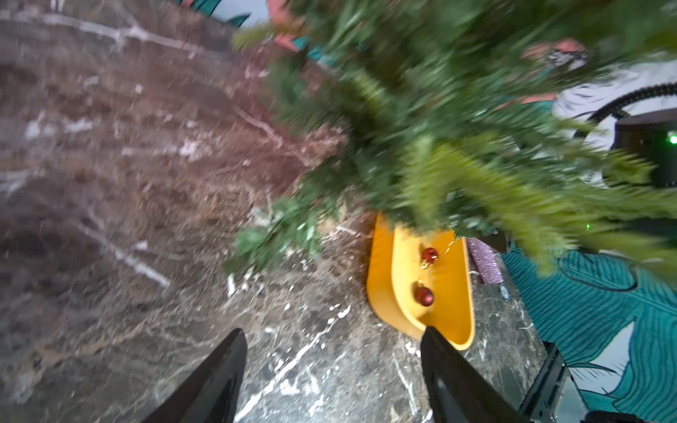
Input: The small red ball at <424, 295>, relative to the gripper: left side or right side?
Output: right
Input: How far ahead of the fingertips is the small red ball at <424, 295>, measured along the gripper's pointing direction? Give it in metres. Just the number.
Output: 0.209
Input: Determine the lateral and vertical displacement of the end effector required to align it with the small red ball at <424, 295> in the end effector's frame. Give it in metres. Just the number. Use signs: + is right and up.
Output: 0.144, -0.198
